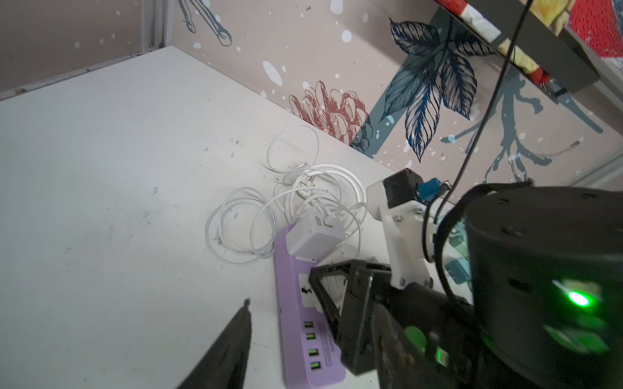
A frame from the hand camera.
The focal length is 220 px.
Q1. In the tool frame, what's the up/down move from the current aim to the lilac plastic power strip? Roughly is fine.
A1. 0.14 meters down.

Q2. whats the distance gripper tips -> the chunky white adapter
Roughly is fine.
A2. 0.15 meters.

